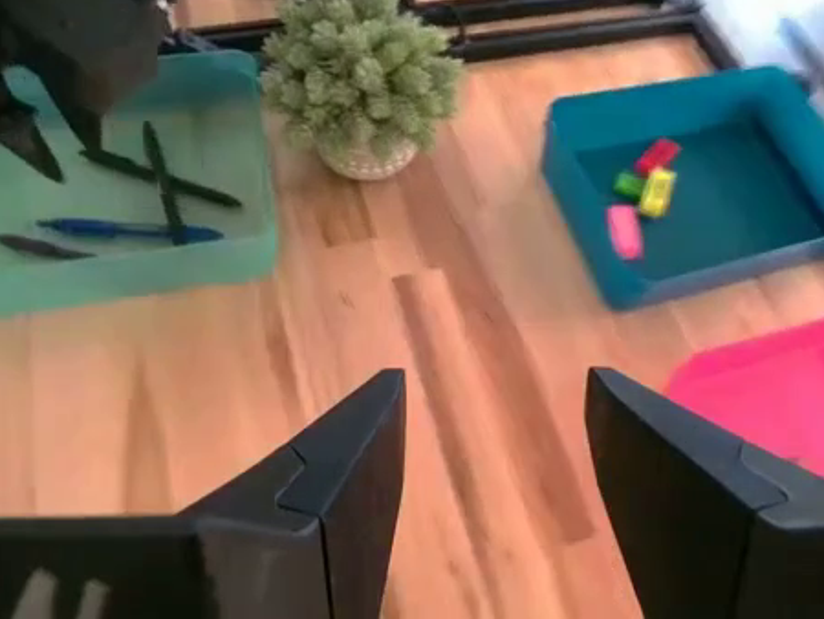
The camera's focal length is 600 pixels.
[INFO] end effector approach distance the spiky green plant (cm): 33.6
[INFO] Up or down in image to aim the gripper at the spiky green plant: up
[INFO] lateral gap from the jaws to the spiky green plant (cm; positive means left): +7.1
